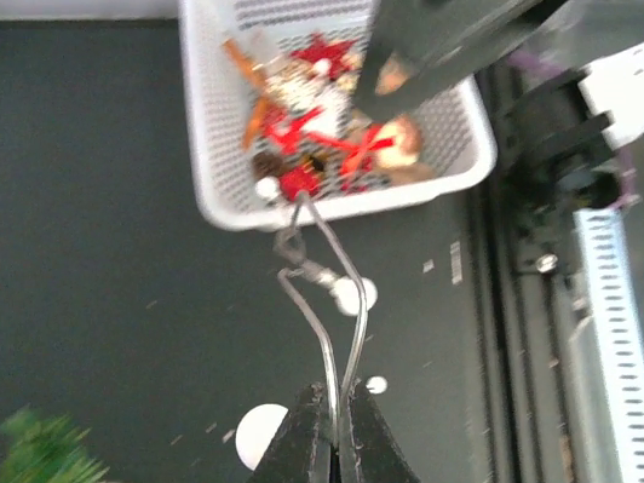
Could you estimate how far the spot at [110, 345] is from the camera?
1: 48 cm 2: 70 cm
1
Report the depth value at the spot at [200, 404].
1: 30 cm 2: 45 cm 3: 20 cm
2
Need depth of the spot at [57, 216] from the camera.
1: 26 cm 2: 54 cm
2
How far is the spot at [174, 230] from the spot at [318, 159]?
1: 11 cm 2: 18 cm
2
